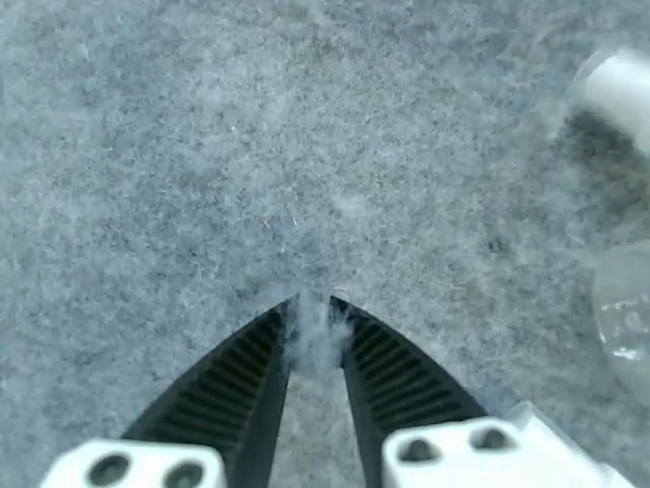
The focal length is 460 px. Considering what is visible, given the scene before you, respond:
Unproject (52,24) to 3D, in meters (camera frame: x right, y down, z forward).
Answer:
(-0.104, -0.083, 0.174)

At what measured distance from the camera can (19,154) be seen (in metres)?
0.169

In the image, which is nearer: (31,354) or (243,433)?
(243,433)

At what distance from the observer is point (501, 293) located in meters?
0.139

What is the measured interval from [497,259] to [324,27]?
97 millimetres

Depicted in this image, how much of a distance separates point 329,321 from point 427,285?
0.037 metres

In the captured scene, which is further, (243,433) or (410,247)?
(410,247)

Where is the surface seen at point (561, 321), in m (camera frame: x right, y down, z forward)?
(0.069, 0.023, 0.135)

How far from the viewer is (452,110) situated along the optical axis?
148 mm

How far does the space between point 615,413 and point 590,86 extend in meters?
0.098

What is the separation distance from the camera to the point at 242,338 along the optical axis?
0.113 meters

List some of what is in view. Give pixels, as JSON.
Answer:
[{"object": "clear bottle", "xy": [625, 315]}]

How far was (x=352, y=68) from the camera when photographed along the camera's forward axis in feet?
0.508

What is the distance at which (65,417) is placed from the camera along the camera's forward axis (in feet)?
0.504

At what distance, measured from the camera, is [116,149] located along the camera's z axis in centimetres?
16.4

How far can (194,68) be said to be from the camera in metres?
0.163

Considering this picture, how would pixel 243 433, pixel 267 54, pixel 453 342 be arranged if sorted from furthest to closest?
pixel 267 54 → pixel 453 342 → pixel 243 433
